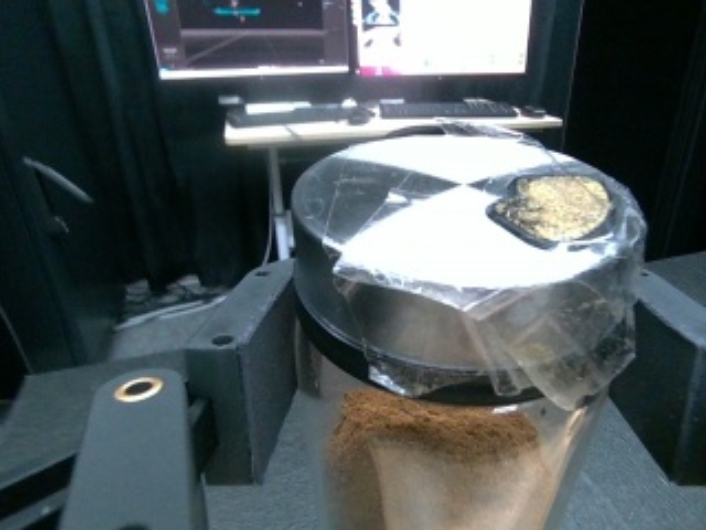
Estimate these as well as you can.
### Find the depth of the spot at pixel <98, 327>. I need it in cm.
162.8 cm

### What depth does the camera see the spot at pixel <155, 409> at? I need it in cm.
6.4 cm

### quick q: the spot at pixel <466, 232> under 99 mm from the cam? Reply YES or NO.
YES

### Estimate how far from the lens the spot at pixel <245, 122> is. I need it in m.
1.648 m

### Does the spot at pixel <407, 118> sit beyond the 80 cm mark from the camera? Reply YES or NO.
YES

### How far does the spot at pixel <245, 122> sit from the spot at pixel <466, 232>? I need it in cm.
168.9 cm

